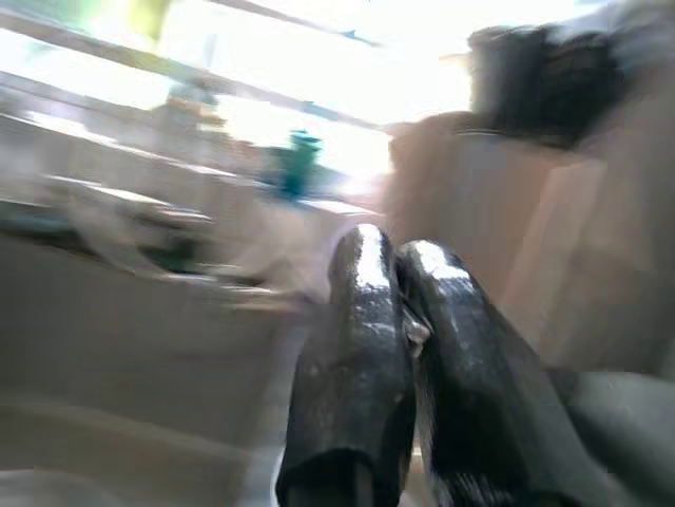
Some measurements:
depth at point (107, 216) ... 51.4 centimeters.
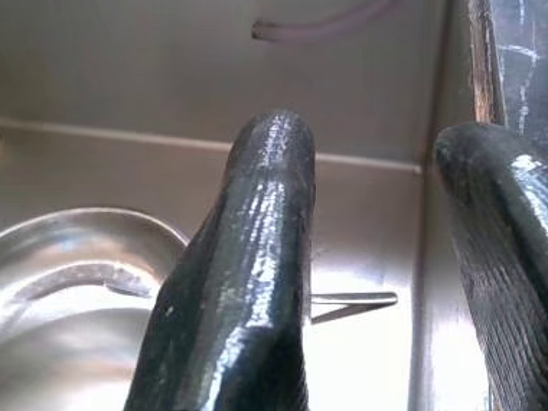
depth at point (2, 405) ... 32.6 centimeters.
